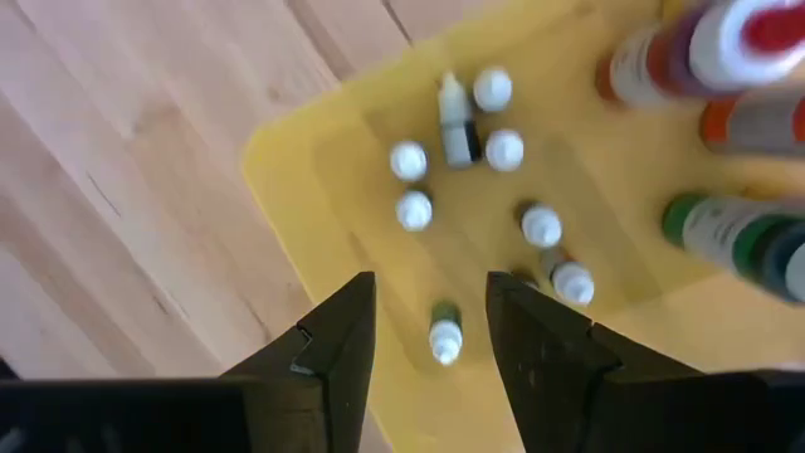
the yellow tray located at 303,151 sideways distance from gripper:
Left 7 cm.
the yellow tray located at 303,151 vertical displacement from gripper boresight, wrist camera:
Up 1 cm.
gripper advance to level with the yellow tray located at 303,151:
14 cm.
